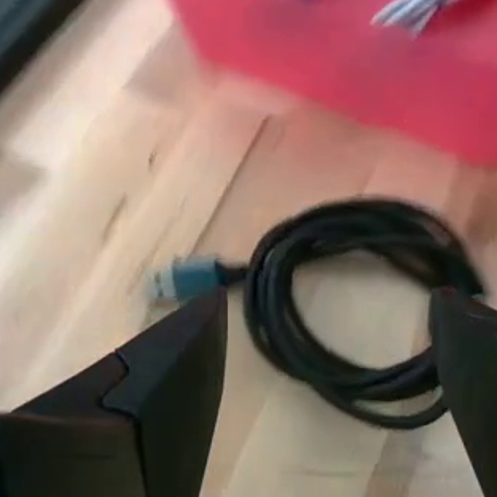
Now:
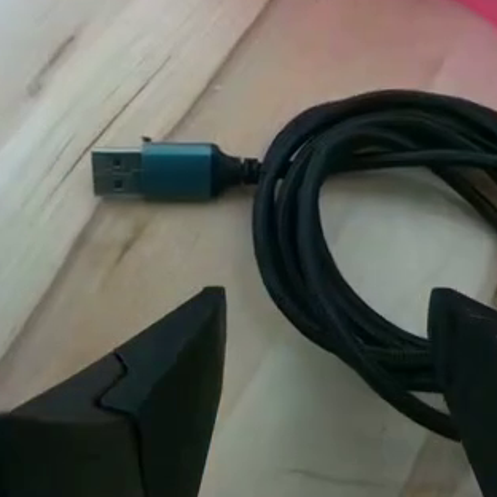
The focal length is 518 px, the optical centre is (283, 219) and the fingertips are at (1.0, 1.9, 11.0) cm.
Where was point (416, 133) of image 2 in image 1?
[351, 228]
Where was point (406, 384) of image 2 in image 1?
[356, 396]
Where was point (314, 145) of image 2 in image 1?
[280, 248]
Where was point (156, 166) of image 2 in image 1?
[182, 273]
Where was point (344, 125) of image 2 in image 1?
[300, 231]
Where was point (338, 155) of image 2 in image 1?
[298, 252]
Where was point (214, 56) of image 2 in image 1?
[214, 195]
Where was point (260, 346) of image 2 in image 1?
[261, 394]
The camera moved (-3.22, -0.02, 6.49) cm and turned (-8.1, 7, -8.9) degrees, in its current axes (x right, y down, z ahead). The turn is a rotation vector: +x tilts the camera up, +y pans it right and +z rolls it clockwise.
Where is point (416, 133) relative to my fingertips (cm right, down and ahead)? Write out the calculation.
In image 1: (351, 228)
Lens distortion: small
Without the rotation = (351, 228) rotated by (8.1, -7, 8.9) degrees = (291, 160)
Parallax in x = 291 - 416 = -125 px
Pixels from centre = 291 - 283 = 8 px
Depth = (focal length * move right - pixels from centre * move ahead) / parallax = (518 * (-3.22) - 8 * 6.49) / (-125) = (-1667.96 - 51.92) / (-125) = -1719.88 / (-125) = 13.8 cm
Right of the camera = (x - centre x) * depth / focal length = (416 - 283) * 13.8 / 518 = 3.5 cm
Down from the camera = (y - centre y) * depth / focal length = (133 - 219) * 13.8 / 518 = -2.3 cm
From the fingertips = (right, down, depth) - fingertips = (3.5, -2.3, 13.8) - (1.0, 1.9, 11.0) = (2.5, -4.2, 2.8) cm
Is that point where the fingertips would close? no
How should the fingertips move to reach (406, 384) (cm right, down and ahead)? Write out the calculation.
In image 1: (356, 396)
Lens distortion: small
Without the rotation = (356, 396) rotated by (8.1, -7, 8.9) degrees = (269, 321)
Parallax in x = 269 - 406 = -137 px
Pixels from centre = 269 - 283 = -14 px
Depth = (focal length * move right - pixels from centre * move ahead) / parallax = (518 * (-3.22) - (-14) * 6.49) / (-137) = (-1667.96 - (-90.86)) / (-137) = -1577.1 / (-137) = 11.5 cm
Right of the camera = (x - centre x) * depth / focal length = (406 - 283) * 11.5 / 518 = 2.7 cm
Down from the camera = (y - centre y) * depth / focal length = (384 - 219) * 11.5 / 518 = 3.7 cm
From the fingertips = (right, down, depth) - fingertips = (2.7, 3.7, 11.5) - (1.0, 1.9, 11.0) = (1.7, 1.8, 0.5) cm
Is that point where the fingertips would close? no
